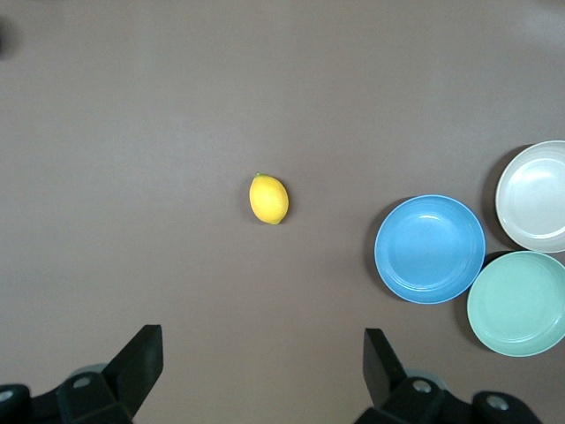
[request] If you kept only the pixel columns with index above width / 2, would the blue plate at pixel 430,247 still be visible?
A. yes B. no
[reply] A
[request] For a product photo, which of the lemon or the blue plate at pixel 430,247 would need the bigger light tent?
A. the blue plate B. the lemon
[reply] A
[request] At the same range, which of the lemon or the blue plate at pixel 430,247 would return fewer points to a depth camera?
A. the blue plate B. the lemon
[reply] B
